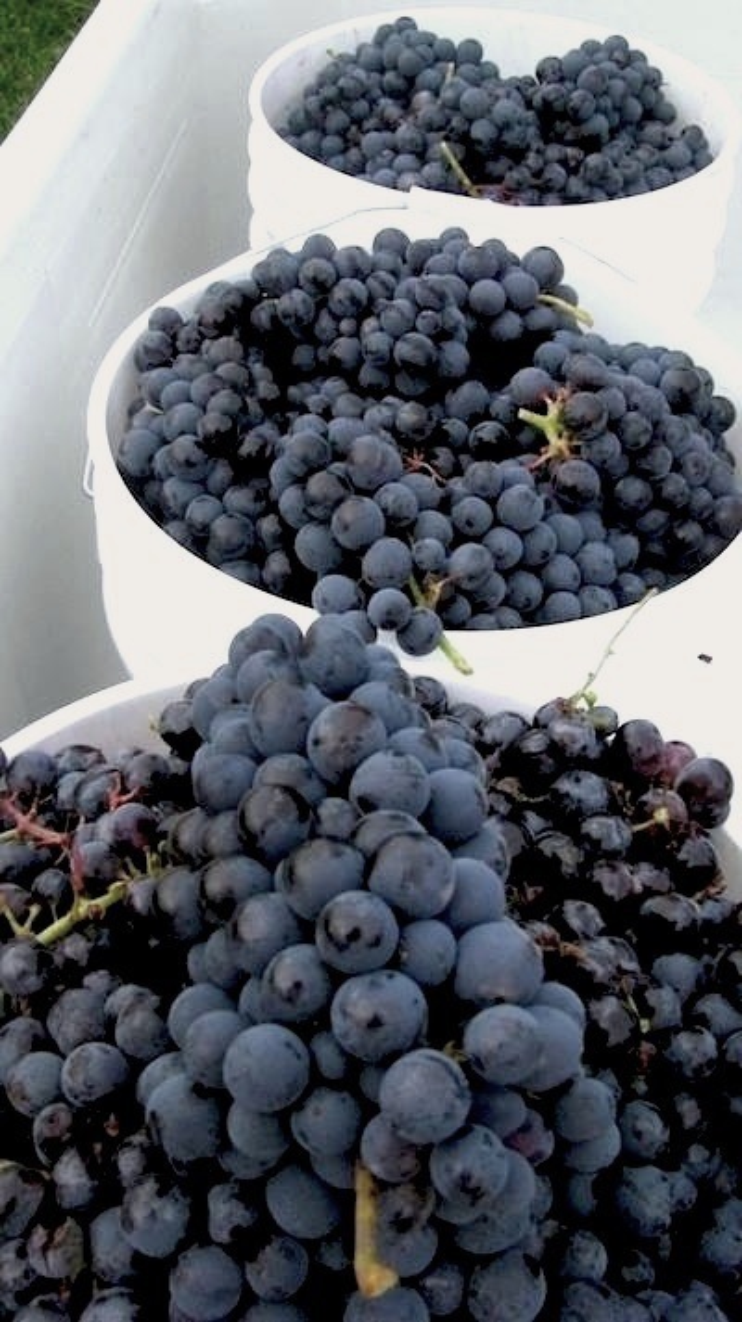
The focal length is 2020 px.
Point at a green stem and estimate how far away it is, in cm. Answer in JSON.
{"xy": [609, 653], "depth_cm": 57.6}
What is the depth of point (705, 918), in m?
0.52
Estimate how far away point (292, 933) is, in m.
0.44
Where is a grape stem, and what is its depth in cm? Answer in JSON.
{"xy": [368, 1241], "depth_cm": 42.2}
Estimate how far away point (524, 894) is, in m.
0.51
